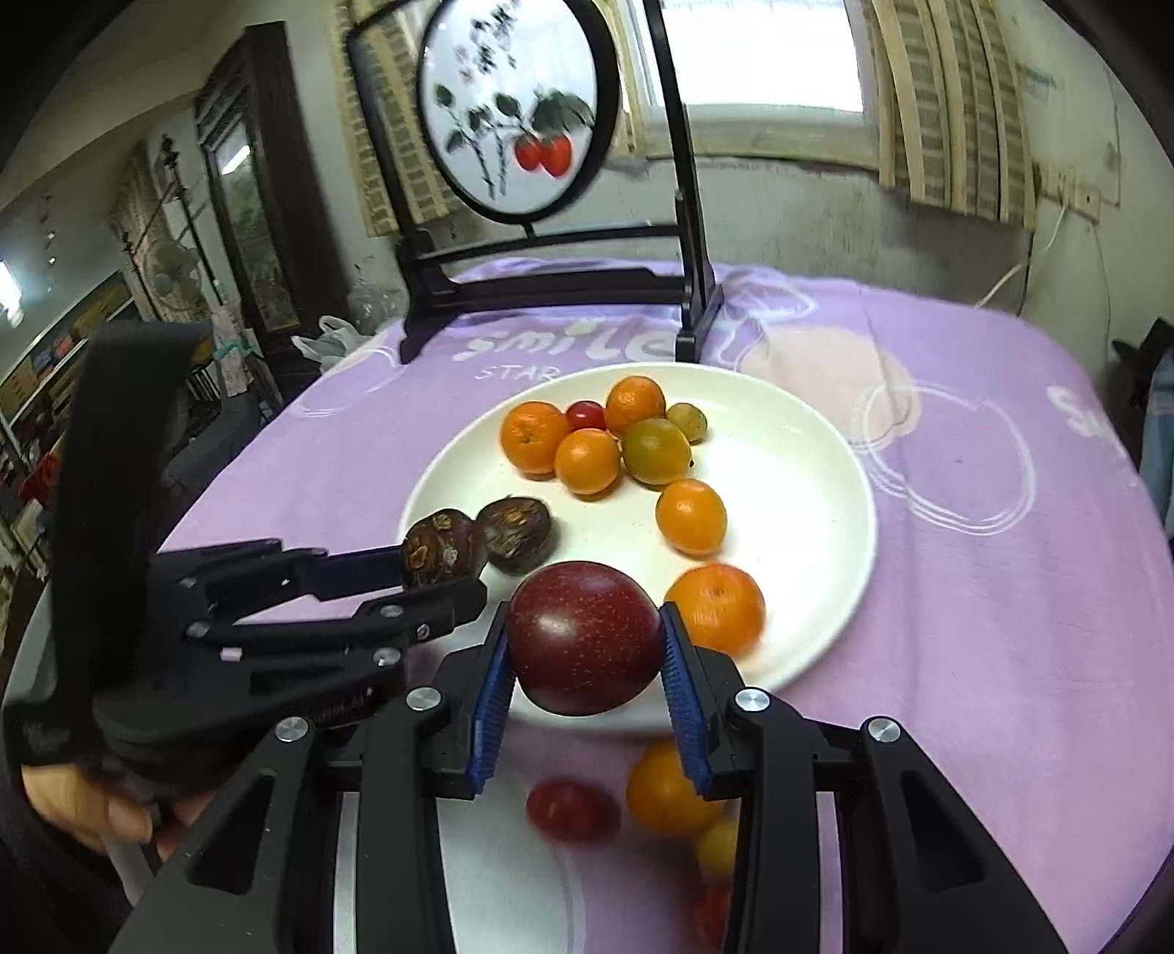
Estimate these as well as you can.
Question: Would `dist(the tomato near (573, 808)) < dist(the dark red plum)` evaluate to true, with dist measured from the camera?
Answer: no

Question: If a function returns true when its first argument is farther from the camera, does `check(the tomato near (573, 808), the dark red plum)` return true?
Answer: yes

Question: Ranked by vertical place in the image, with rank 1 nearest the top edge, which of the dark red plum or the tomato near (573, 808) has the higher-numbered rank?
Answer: the tomato

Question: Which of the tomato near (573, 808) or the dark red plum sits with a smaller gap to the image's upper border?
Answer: the dark red plum

